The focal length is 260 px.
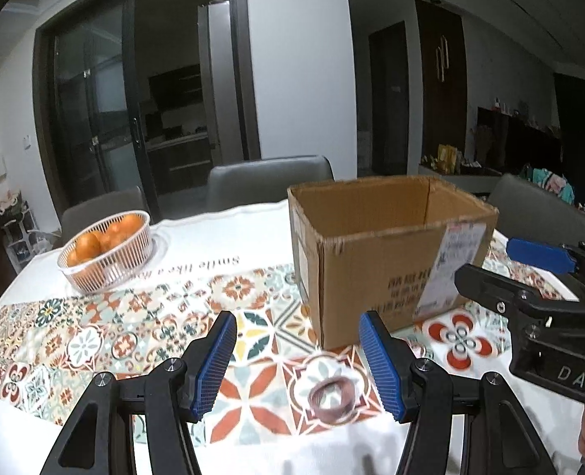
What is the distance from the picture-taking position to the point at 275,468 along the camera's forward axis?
15.6 centimetres

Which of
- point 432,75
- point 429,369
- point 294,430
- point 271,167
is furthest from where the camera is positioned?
point 432,75

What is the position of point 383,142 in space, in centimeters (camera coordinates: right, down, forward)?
(121.9, -129.7, 310.8)

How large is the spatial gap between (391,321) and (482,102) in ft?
10.630

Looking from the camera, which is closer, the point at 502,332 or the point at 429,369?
the point at 429,369

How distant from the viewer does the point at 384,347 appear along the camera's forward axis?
0.084 m

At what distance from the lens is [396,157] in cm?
289.0

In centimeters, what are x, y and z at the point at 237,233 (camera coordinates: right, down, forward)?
(-12.1, -0.8, 54.7)

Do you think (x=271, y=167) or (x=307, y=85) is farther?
(x=307, y=85)

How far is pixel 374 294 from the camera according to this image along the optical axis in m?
0.234

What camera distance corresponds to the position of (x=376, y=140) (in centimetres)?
331.5

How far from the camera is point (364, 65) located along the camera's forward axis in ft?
9.526

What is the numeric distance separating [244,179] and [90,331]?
0.543 m

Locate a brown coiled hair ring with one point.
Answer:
[332, 398]

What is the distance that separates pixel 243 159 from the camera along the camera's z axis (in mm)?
1477

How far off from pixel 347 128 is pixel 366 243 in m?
1.380

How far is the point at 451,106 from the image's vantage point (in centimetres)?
206.5

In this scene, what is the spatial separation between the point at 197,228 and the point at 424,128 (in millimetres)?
2480
